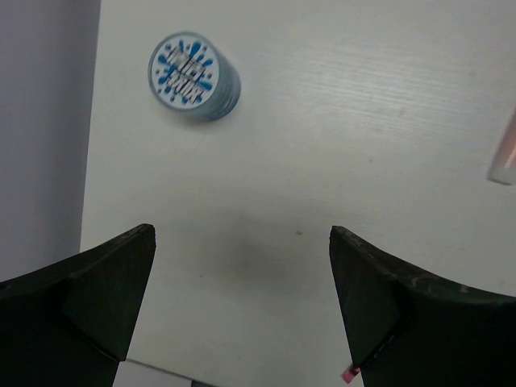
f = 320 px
Query: The round blue can at <194, 81> is how far from the camera?
Result: Around 25.6 cm
Query: Would a ruler show the round blue can at <194, 81> as wider than 5.3 cm?
Result: Yes
